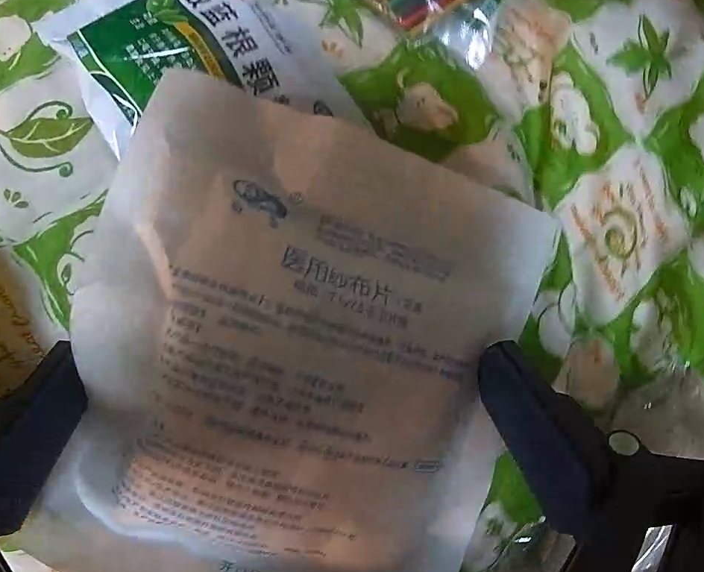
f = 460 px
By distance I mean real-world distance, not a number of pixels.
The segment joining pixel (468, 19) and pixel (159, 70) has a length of 3.7 inches.
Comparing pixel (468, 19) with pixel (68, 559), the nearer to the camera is pixel (68, 559).
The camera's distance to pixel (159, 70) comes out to 3.6 inches.
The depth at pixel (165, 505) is 3.6 inches.
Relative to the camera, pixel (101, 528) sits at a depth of 3.5 inches.
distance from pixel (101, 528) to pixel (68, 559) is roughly 0.5 inches
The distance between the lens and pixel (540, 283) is 4.7 inches.
